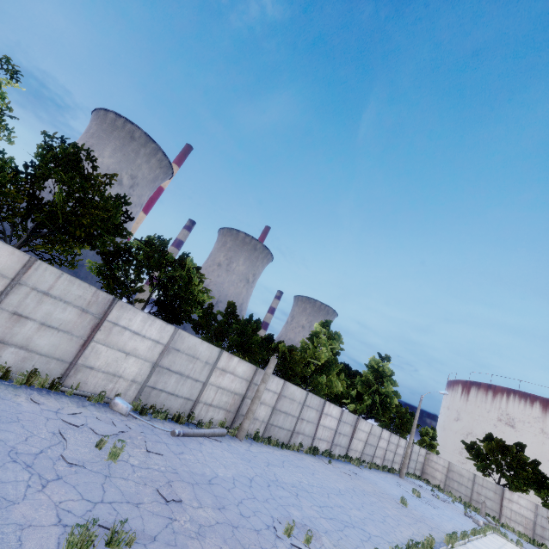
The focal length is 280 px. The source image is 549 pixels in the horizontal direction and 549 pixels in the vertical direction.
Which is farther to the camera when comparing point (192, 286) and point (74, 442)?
point (192, 286)

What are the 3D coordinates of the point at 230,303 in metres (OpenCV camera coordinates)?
(-3.52, 2.34, 21.90)

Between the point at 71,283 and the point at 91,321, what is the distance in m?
1.64

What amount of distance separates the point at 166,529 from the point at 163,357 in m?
7.77

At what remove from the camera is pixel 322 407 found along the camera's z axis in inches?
862

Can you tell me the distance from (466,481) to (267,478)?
130 feet

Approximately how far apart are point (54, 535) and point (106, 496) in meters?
1.53

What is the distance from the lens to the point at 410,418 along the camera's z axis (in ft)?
134

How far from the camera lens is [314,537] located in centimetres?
838

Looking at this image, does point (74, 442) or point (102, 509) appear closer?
point (102, 509)

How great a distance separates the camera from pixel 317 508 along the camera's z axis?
10.7 m

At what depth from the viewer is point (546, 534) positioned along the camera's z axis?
98.1ft

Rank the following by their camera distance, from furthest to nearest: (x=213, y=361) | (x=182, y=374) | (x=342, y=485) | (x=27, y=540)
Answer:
(x=342, y=485), (x=213, y=361), (x=182, y=374), (x=27, y=540)

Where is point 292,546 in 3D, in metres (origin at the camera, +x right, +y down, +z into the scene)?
(0.47, 7.35, 7.39)

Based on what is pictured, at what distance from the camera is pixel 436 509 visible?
2196 cm

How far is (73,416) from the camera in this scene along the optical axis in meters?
8.68

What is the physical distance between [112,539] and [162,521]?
58.5 inches

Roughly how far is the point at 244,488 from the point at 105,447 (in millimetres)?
4807

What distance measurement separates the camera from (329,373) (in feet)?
83.6

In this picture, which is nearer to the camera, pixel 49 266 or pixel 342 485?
pixel 49 266

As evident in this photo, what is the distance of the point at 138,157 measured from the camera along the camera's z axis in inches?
2859

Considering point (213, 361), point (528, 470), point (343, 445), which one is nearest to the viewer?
point (213, 361)

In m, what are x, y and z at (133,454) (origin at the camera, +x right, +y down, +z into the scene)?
(-4.16, 5.35, 8.13)
